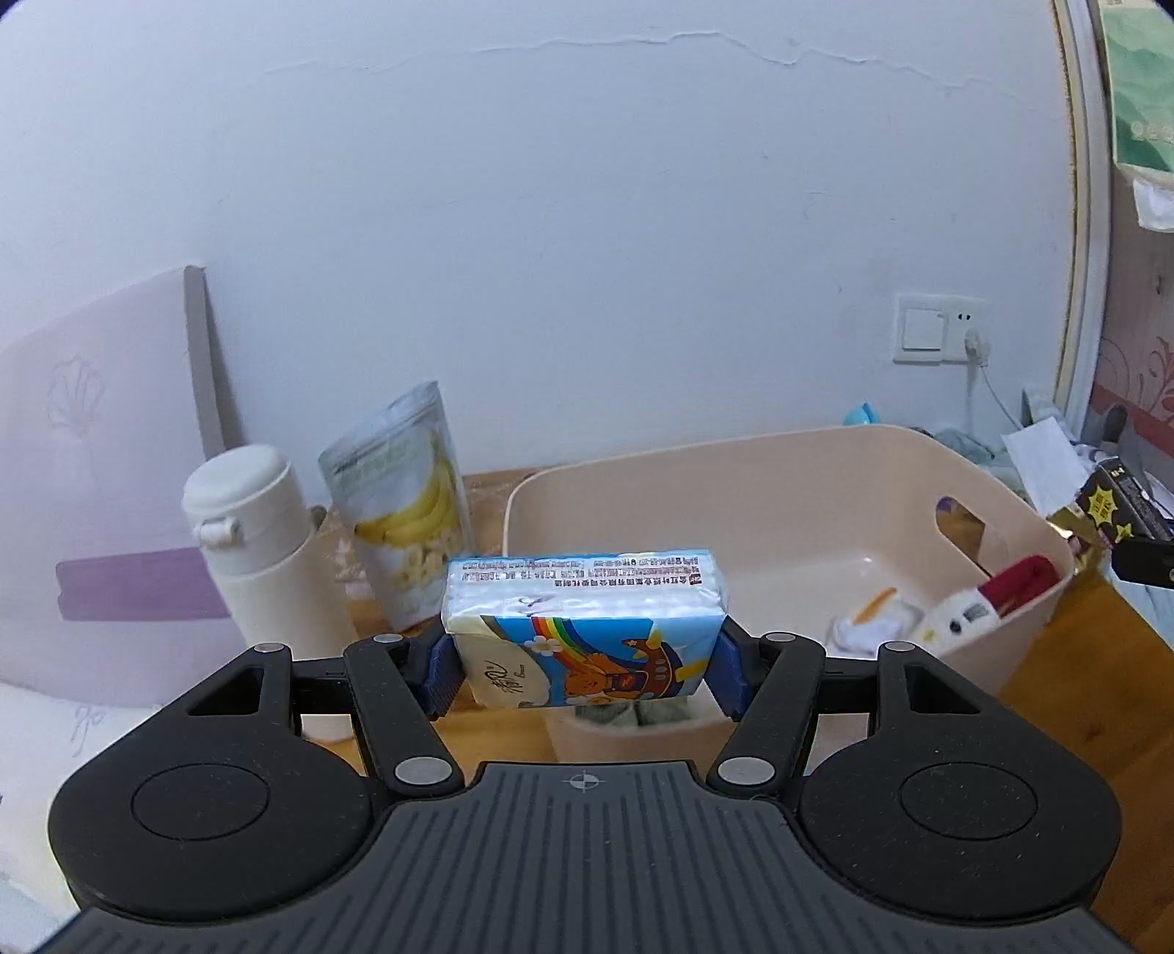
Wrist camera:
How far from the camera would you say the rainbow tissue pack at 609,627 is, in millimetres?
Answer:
Roughly 112 millimetres from the viewpoint.
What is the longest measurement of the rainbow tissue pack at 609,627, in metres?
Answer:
My estimate is 0.06 metres.
